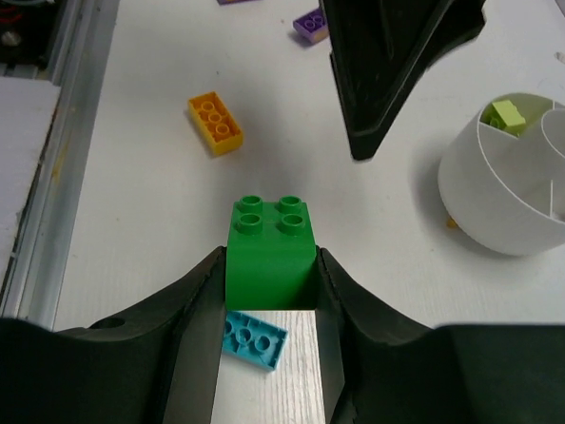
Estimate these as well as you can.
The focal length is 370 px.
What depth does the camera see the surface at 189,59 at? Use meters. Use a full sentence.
Along the camera's viewing axis, the surface at 189,59 is 0.444 meters out.
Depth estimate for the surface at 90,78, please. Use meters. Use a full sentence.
In this image, the depth of the surface at 90,78 is roughly 0.413 meters.
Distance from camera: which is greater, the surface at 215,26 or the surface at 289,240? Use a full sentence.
Seen from the camera, of the surface at 215,26 and the surface at 289,240 the further one is the surface at 215,26.
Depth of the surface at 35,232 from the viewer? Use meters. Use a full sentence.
The surface at 35,232 sits 0.327 meters from the camera.
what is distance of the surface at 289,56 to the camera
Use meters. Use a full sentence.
The range from the camera to the surface at 289,56 is 0.472 meters.
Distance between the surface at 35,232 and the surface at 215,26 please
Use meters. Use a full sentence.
Measured point to point, the surface at 35,232 and the surface at 215,26 are 0.323 meters apart.
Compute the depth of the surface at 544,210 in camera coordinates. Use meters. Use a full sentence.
Measured from the camera, the surface at 544,210 is 0.308 meters away.
